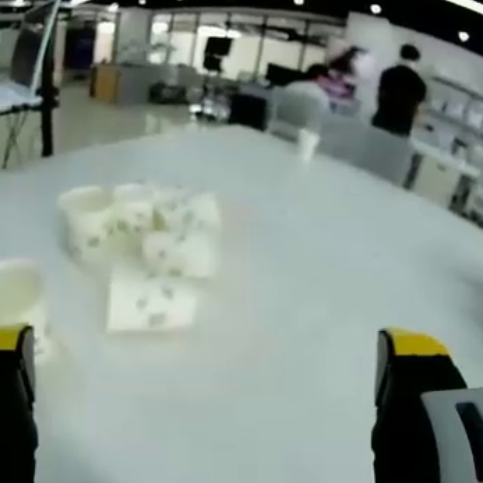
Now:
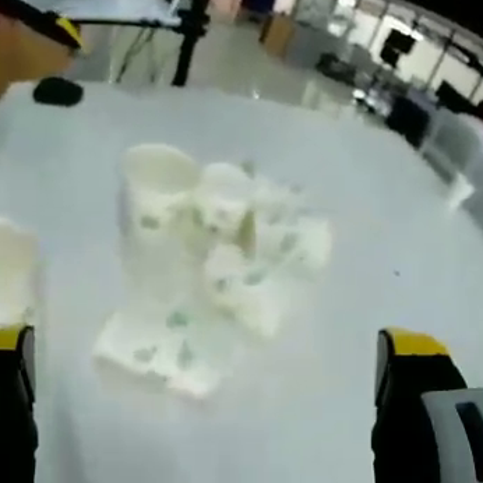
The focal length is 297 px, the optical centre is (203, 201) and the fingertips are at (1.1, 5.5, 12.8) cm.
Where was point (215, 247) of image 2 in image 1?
[144, 238]
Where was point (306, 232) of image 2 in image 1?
[197, 207]
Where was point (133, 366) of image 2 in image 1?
[139, 318]
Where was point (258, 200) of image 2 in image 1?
[157, 202]
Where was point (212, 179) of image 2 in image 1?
[121, 194]
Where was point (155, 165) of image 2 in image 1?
[83, 199]
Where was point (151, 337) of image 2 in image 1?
[141, 290]
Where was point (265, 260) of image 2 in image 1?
[181, 230]
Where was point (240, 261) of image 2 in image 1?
[166, 235]
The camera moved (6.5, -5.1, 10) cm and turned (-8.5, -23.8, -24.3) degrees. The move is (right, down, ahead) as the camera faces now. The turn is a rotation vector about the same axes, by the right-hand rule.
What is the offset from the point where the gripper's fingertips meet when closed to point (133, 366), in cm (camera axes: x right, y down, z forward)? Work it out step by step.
Match in image 1: (139, 318)
Lens distortion: too large to triangulate
Depth by eye: about 17.3 cm
Right of the camera: about -4.7 cm
Down from the camera: about 11.1 cm
Offset = (right, down, depth) - fingertips = (-4.7, 11.1, 17.3) - (1.1, 5.5, 12.8) = (-5.8, 5.6, 4.5) cm
Between the fingers? no
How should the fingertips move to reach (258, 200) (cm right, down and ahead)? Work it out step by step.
Match in image 1: (157, 202)
Lens distortion: small
Corrected for the turn = (157, 202) rotated by (8.5, 23.8, 24.3) degrees = (293, 165)
Shift in x = 293 - 258 = 35 px
Pixels from centre = 293 - 203 = 90 px
Depth = (focal length * move right - pixels from centre * move ahead) / shift = (297 * 6.5 - 90 * 10) / 35 = (1930.5 - 900) / 35 = 1030.5 / 35 = 29.4 cm
Right of the camera = (x - centre x) * depth / focal length = (258 - 203) * 29.4 / 297 = 5.4 cm
Down from the camera = (y - centre y) * depth / focal length = (200 - 201) * 29.4 / 297 = -0.1 cm
Offset = (right, down, depth) - fingertips = (5.4, -0.1, 29.4) - (1.1, 5.5, 12.8) = (4.3, -5.6, 16.6) cm
Between the fingers? no
